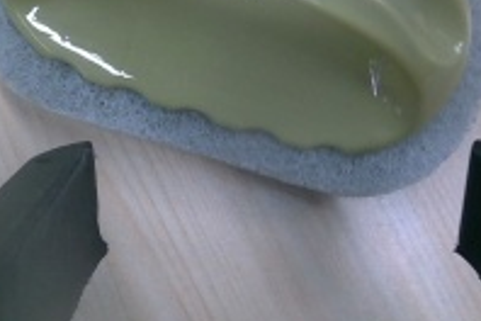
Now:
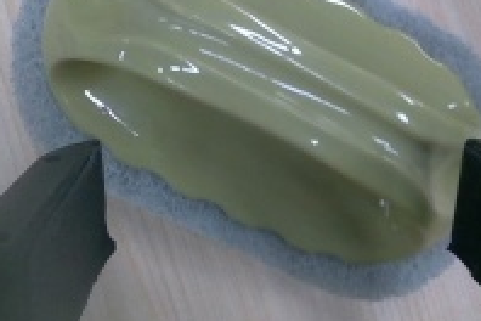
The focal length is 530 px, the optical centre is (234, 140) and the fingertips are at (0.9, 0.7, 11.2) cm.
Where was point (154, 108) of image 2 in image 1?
[118, 8]
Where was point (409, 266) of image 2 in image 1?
[416, 148]
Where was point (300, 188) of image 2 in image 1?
[282, 73]
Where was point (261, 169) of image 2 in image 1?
[237, 58]
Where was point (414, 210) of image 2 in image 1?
[406, 57]
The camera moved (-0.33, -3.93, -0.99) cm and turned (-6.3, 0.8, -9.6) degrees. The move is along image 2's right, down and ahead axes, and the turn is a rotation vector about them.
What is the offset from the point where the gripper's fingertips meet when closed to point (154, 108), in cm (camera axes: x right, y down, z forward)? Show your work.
In image 1: (118, 8)
Lens distortion: small
Corrected for the turn = (118, 8) rotated by (6.3, -0.8, 9.6) degrees = (135, -75)
Disparity in y = -75 - 108 = -183 px
Pixels from centre = -75 - 140 = -215 px
Depth = (focal length * move down - pixels from centre * move ahead) / disparity = (530 * (-3.93) - (-215) * (-0.99)) / (-183) = (-2082.9 - 212.85) / (-183) = -2295.75 / (-183) = 12.5 cm
Right of the camera = (x - centre x) * depth / focal length = (154 - 234) * 12.5 / 530 = -1.9 cm
Down from the camera = (y - centre y) * depth / focal length = (108 - 140) * 12.5 / 530 = -0.8 cm
From the fingertips = (right, down, depth) - fingertips = (-1.9, -0.8, 12.5) - (0.9, 0.7, 11.2) = (-2.8, -1.5, 1.3) cm
Between the fingers? no
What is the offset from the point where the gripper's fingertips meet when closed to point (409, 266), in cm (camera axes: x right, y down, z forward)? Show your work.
In image 1: (416, 148)
Lens distortion: small
Corrected for the turn = (416, 148) rotated by (6.3, -0.8, 9.6) degrees = (409, 120)
Disparity in y = 120 - 266 = -146 px
Pixels from centre = 120 - 140 = -20 px
Depth = (focal length * move down - pixels from centre * move ahead) / disparity = (530 * (-3.93) - (-20) * (-0.99)) / (-146) = (-2082.9 - 19.8) / (-146) = -2102.7 / (-146) = 14.4 cm
Right of the camera = (x - centre x) * depth / focal length = (409 - 234) * 14.4 / 530 = 4.8 cm
Down from the camera = (y - centre y) * depth / focal length = (266 - 140) * 14.4 / 530 = 3.4 cm
From the fingertips = (right, down, depth) - fingertips = (4.8, 3.4, 14.4) - (0.9, 0.7, 11.2) = (3.9, 2.7, 3.2) cm
Between the fingers? no
